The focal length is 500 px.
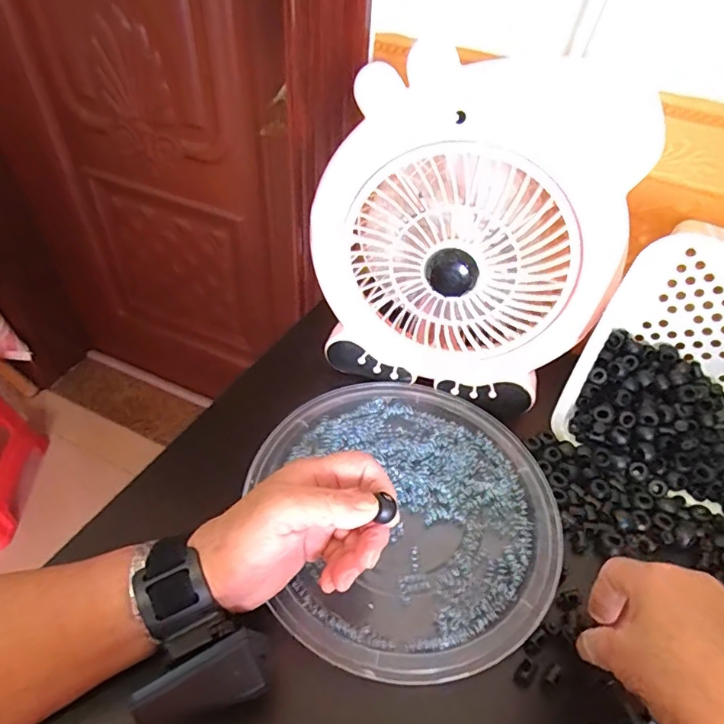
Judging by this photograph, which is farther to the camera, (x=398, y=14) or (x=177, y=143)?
(x=177, y=143)

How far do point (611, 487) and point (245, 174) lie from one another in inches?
29.13

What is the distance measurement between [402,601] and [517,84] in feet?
1.16

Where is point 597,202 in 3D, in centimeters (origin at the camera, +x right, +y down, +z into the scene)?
(16.6, -11.2, 35.1)

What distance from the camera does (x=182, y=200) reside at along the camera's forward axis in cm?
95.3

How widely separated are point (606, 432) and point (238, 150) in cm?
69.7

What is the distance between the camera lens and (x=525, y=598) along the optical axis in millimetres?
342

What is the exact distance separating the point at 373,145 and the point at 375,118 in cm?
1.8

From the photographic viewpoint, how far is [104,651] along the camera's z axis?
27.0 cm

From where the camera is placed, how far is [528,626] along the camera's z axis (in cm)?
32.5

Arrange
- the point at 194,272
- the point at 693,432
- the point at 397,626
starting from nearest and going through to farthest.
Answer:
1. the point at 397,626
2. the point at 693,432
3. the point at 194,272

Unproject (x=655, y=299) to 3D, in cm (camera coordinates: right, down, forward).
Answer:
(27.0, -5.7, 45.9)

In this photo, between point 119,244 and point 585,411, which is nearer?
point 585,411

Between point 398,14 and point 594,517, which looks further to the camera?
point 398,14

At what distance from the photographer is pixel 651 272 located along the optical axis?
0.45 metres

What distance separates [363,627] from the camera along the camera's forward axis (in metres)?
0.33

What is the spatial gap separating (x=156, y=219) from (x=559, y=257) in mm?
899

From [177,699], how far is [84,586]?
0.258 feet

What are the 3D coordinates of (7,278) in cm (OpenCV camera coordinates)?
(-92.0, -21.6, 129.3)

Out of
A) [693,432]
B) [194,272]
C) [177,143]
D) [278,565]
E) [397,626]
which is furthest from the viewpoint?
[194,272]

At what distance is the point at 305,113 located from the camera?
0.53m

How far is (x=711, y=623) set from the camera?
0.24m

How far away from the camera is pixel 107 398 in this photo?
1.41 metres
